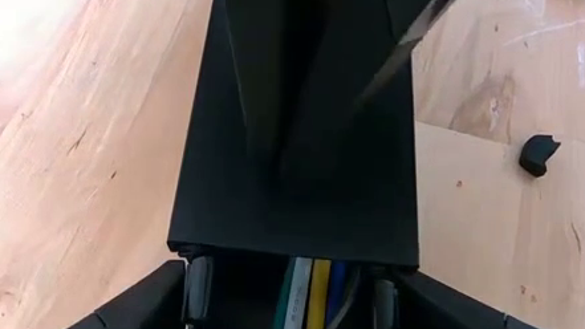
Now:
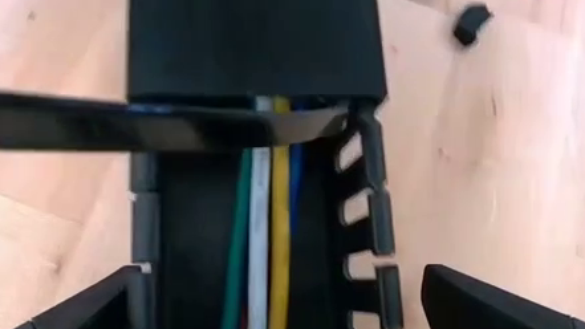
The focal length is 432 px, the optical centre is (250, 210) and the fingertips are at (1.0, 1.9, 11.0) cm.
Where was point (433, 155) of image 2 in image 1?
[516, 293]
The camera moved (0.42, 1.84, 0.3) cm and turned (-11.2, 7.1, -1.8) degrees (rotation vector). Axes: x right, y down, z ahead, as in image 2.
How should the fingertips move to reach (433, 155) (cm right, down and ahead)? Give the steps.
Match in image 1: (516, 293)
Lens distortion: small
Without the rotation = (516, 293) rotated by (11.2, -7.1, 1.8) degrees = (442, 212)
Disparity in y = 212 - 155 = 57 px
Pixels from centre = 212 - 210 = 2 px
Depth = (focal length * move down - pixels from centre * move ahead) / disparity = (432 * 1.84 - 2 * 0.3) / 57 = (794.88 - 0.6) / 57 = 794.28 / 57 = 13.9 cm
Right of the camera = (x - centre x) * depth / focal length = (433 - 250) * 13.9 / 432 = 5.9 cm
Down from the camera = (y - centre y) * depth / focal length = (155 - 210) * 13.9 / 432 = -1.8 cm
Offset = (right, down, depth) - fingertips = (5.9, -1.8, 13.9) - (1.0, 1.9, 11.0) = (4.9, -3.7, 2.9) cm
If I closed now, would that point be between the fingertips? no
